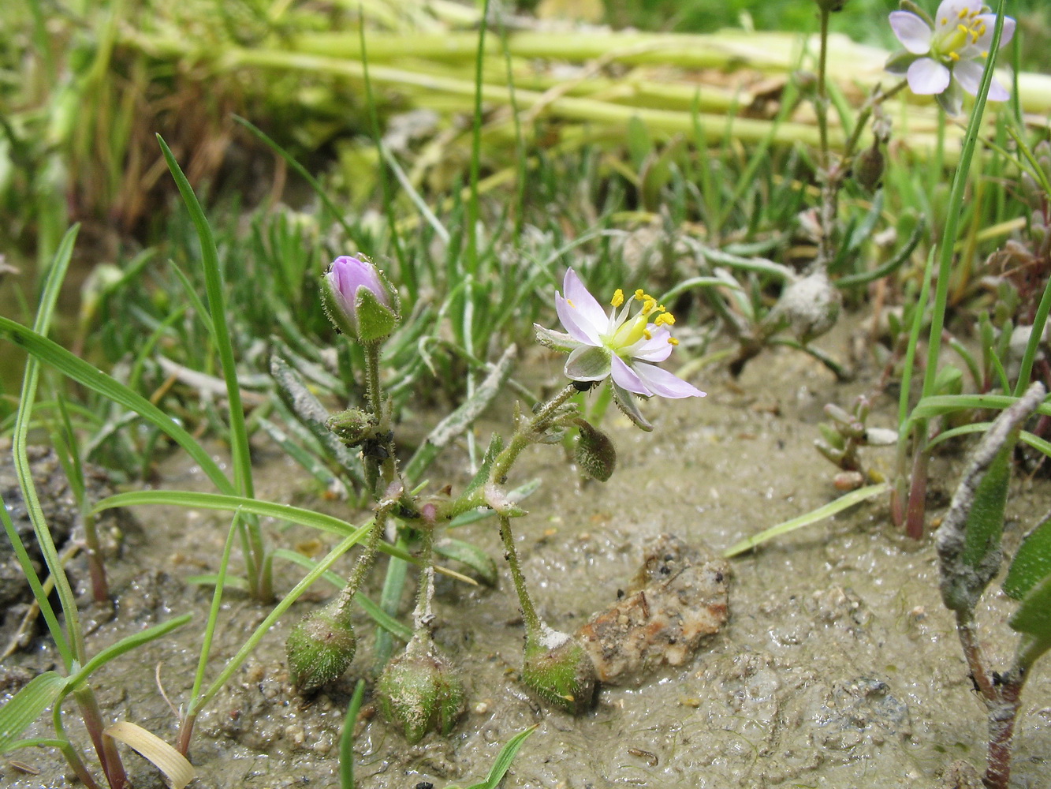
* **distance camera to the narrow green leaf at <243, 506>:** 6 cm
